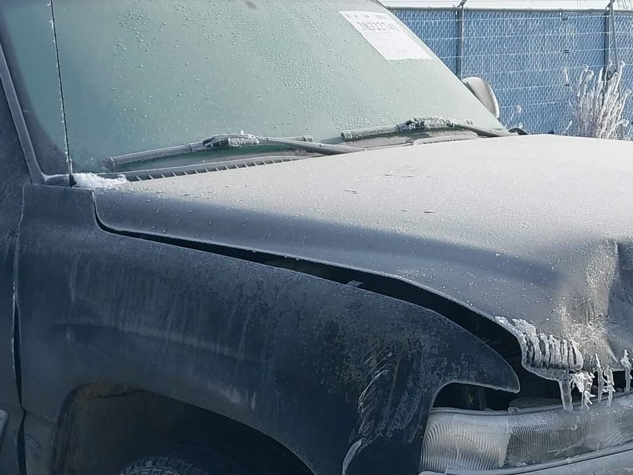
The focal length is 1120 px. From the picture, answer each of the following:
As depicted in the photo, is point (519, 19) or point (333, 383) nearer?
point (333, 383)

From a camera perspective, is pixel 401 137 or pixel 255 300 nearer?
pixel 255 300

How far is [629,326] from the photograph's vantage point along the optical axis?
2075mm

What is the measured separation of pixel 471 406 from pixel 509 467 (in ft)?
0.45

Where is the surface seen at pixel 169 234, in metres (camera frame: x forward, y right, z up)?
(2.48, -0.32, 0.00)

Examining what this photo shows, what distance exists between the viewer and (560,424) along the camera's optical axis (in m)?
1.98

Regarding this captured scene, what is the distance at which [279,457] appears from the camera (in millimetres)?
2424

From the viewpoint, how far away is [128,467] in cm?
258

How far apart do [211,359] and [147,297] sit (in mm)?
253

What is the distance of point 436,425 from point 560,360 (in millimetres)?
239

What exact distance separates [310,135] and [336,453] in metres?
1.32

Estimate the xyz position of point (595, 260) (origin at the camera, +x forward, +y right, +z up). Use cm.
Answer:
(214, 52, -4)

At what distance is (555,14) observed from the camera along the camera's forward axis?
1759cm

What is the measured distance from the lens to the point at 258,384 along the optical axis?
7.20ft

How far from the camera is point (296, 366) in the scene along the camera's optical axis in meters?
2.14

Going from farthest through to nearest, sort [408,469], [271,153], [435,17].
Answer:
[435,17]
[271,153]
[408,469]

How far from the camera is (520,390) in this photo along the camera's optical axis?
1.96 meters

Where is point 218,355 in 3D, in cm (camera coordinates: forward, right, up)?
(227, -20, -24)

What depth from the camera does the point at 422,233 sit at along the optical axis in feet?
7.34

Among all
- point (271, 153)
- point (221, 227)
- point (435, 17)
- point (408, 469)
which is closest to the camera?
point (408, 469)

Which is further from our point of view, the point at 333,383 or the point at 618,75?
the point at 618,75

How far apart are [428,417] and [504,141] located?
1.69 m

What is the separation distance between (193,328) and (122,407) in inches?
20.8
